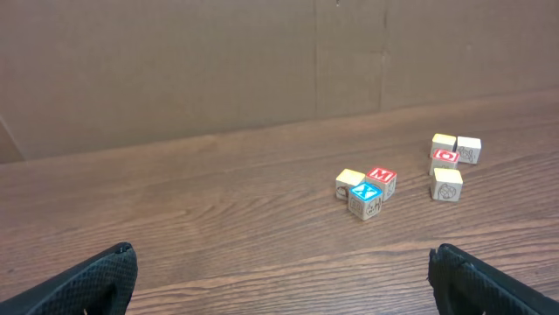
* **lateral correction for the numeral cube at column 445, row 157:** right
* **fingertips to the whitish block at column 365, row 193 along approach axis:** 219 mm
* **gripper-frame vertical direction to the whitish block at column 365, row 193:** down
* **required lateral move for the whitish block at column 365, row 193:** right
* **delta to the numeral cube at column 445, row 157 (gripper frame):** right: 231 mm; down: 101 mm; forward: 285 mm
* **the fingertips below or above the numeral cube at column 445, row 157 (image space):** below
